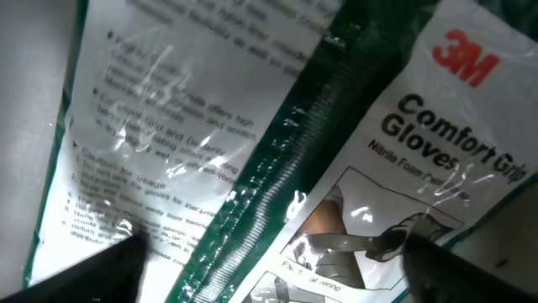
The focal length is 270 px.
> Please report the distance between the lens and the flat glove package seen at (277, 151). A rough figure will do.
3 in
